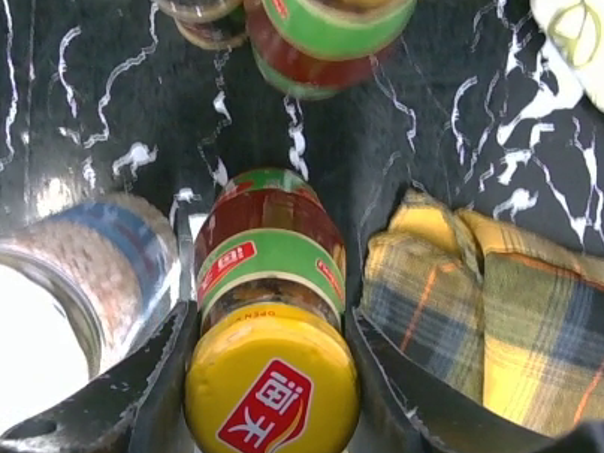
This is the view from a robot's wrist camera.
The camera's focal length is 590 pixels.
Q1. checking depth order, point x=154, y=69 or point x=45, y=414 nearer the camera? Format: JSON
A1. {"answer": "point x=45, y=414"}

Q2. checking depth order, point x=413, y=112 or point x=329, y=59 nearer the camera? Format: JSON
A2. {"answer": "point x=329, y=59"}

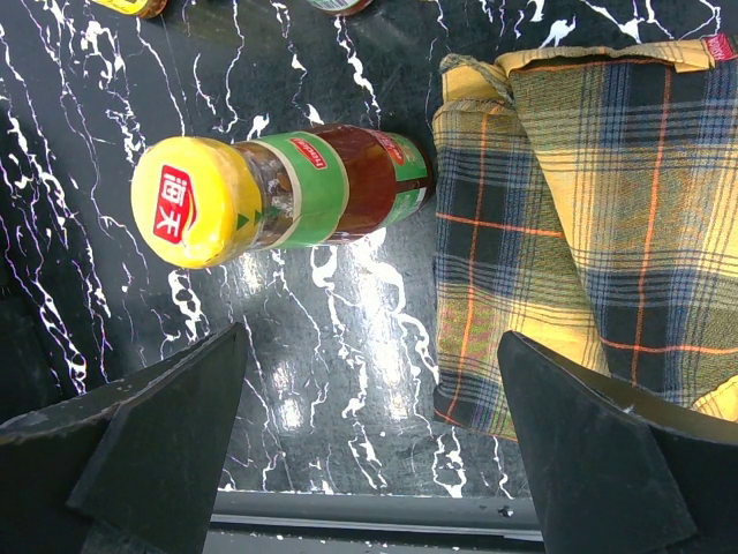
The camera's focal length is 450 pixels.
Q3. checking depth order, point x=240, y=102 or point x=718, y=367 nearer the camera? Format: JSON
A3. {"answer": "point x=718, y=367"}

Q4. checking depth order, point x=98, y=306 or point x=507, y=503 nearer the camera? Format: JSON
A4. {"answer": "point x=507, y=503"}

